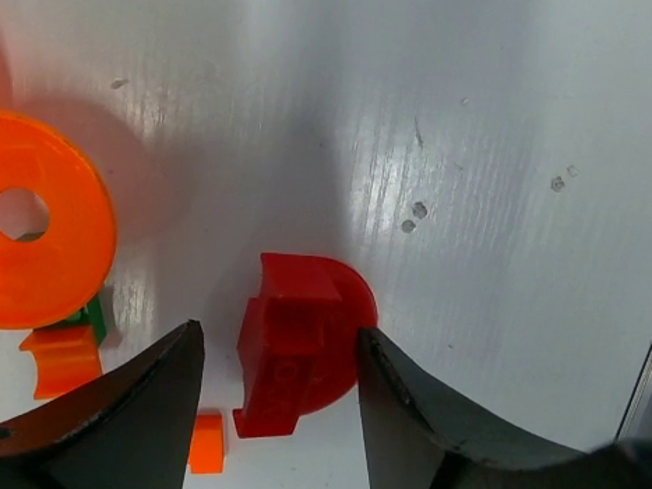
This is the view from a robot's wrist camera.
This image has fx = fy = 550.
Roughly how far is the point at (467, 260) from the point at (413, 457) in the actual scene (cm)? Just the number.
9.1
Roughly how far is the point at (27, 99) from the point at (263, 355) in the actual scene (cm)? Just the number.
8.5
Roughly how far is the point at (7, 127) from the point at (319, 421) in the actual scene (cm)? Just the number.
11.7
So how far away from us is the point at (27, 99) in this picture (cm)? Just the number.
13.2
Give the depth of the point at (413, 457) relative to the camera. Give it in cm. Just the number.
7.5
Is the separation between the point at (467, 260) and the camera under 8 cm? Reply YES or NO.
NO
